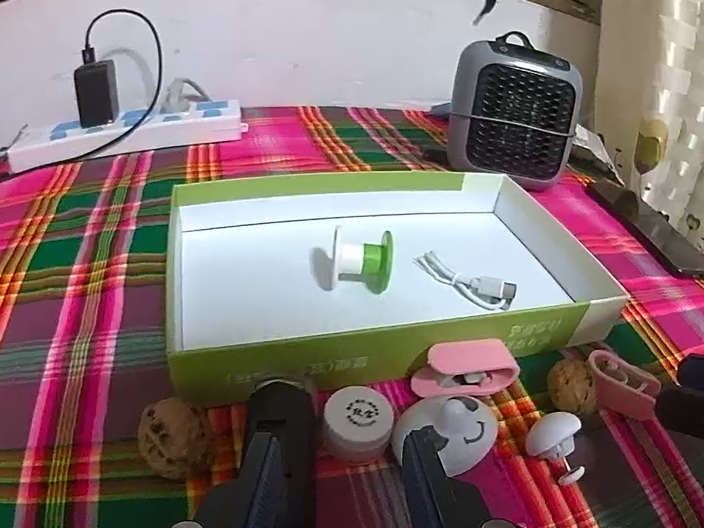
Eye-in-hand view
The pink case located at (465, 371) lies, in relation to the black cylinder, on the right side of it in the image.
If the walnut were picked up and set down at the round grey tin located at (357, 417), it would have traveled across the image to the right.
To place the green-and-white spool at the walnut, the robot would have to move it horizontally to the left in the image.
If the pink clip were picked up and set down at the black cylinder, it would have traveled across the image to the left.
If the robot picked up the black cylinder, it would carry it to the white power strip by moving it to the left in the frame.
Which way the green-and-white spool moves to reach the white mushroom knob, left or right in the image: right.
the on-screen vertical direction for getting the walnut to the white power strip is up
